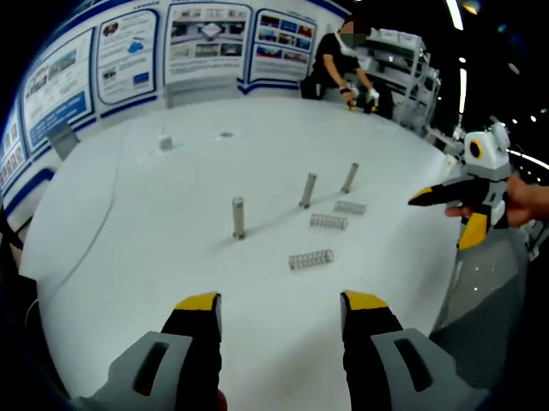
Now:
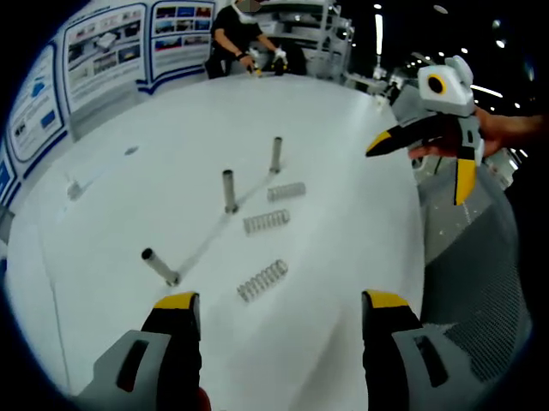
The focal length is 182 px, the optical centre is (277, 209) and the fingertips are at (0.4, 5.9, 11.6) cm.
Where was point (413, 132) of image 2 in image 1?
[452, 191]
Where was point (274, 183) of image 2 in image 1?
[342, 199]
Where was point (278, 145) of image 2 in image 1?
[353, 171]
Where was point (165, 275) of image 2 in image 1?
[237, 227]
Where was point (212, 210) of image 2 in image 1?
[287, 201]
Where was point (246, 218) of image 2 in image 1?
[314, 214]
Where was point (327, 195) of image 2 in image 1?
[380, 222]
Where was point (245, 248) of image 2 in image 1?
[305, 235]
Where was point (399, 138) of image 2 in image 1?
[438, 194]
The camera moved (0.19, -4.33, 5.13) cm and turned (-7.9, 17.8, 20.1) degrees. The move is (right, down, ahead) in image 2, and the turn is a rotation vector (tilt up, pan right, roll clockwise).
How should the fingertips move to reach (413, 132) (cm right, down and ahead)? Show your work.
In image 1: (452, 191)
Lens distortion: too large to triangulate
Depth by eye ≈ 18.2 cm
Right of the camera ≈ 18.5 cm
Down from the camera ≈ -10.6 cm
From the fingertips = (right, down, depth) - fingertips = (18.5, -10.6, 18.2) - (0.4, 5.9, 11.6) = (18.1, -16.5, 6.6) cm
Between the fingers? no
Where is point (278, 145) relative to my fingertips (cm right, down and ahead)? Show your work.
In image 1: (353, 171)
Lens distortion: too large to triangulate
Depth by eye ≈ 24.6 cm
Right of the camera ≈ 0.1 cm
Down from the camera ≈ -9.0 cm
From the fingertips = (right, down, depth) - fingertips = (0.1, -9.0, 24.6) - (0.4, 5.9, 11.6) = (-0.3, -14.9, 13.0) cm
Between the fingers? no
